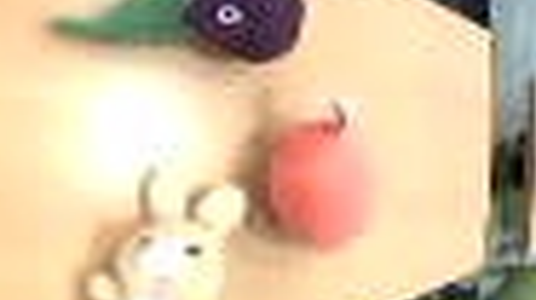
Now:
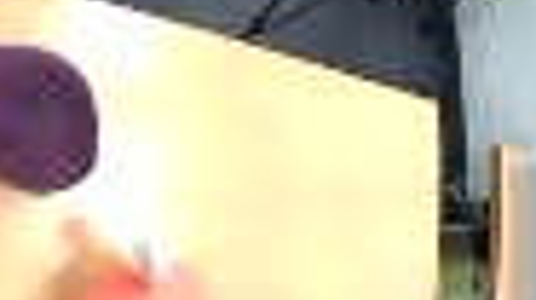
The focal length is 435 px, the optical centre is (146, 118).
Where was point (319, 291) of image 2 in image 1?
[414, 175]
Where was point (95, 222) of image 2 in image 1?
[278, 93]
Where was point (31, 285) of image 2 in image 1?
[234, 143]
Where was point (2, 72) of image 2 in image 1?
out of view
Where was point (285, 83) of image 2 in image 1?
[392, 2]
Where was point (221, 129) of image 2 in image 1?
[352, 33]
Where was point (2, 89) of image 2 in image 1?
out of view
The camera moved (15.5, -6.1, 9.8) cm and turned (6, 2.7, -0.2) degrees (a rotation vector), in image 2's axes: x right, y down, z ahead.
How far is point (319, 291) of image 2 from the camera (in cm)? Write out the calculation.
Same point in image 1: (414, 175)
Lens distortion: too large to triangulate
Depth ~ 47.4 cm
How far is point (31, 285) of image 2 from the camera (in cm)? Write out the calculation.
Same point in image 1: (234, 143)
Lens distortion: too large to triangulate
Depth ~ 30.9 cm
